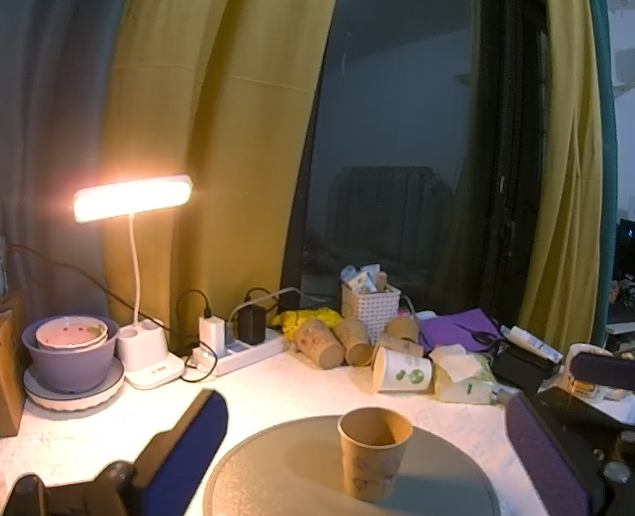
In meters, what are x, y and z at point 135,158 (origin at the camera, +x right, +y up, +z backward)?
(-0.274, 0.152, -0.489)

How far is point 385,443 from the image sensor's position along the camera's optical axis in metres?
0.354

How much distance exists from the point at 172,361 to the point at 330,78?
26.56 inches

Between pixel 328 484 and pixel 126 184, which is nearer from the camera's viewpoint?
pixel 328 484

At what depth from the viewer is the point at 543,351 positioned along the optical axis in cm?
59.9

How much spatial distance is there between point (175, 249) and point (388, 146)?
2.084 ft

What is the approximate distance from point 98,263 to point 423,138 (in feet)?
3.095

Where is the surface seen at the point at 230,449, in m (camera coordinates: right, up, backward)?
(-0.111, -0.224, -0.388)

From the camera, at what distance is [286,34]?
559 millimetres

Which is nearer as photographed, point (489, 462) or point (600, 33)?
point (489, 462)

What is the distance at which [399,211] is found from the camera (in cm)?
104.7

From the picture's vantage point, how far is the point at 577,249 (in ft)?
3.433

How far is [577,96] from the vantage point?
3.229 feet

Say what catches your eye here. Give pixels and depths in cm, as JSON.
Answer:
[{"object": "brown paper cup", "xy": [374, 454], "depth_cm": 29.2}]

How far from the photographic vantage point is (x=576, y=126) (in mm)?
1014

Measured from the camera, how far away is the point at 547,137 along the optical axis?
104.2 centimetres

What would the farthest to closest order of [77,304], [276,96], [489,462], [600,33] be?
1. [600,33]
2. [276,96]
3. [77,304]
4. [489,462]

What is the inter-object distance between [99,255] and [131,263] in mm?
58
